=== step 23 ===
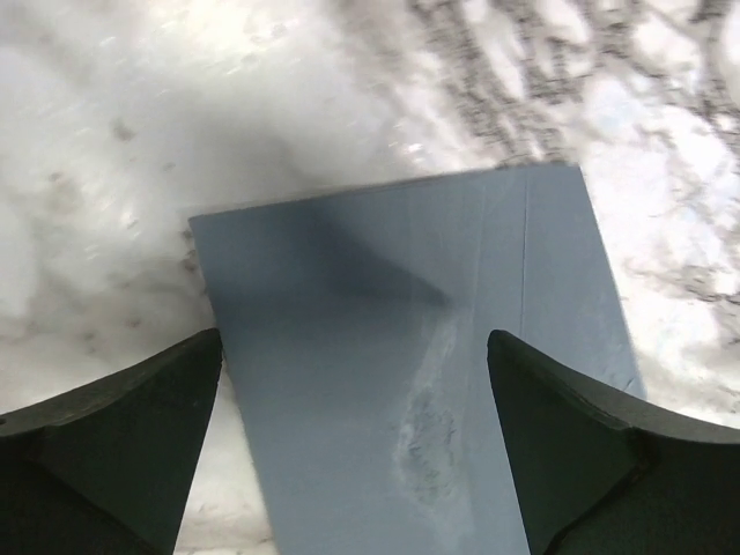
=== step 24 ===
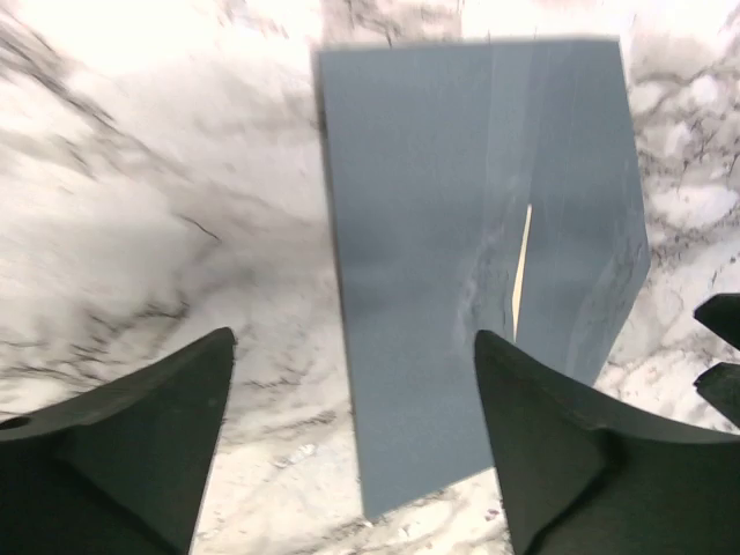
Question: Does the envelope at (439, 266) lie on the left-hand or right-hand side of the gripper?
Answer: right

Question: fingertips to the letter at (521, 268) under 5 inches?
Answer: Yes.

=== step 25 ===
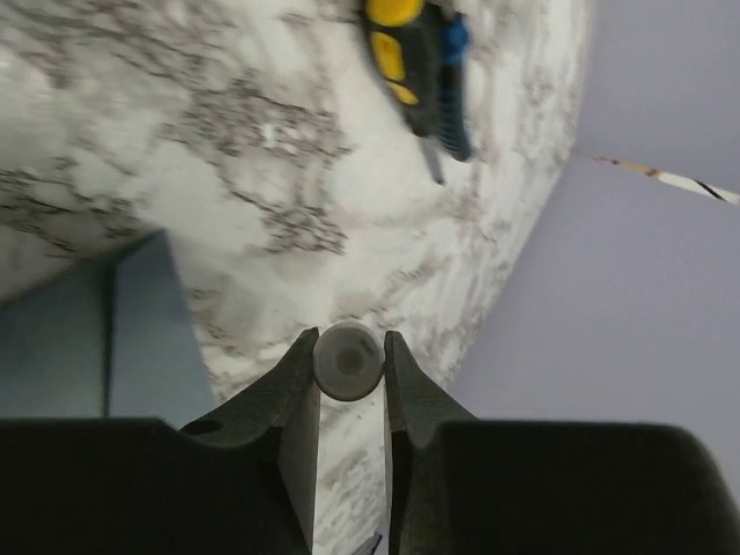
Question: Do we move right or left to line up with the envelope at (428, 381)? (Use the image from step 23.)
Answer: right

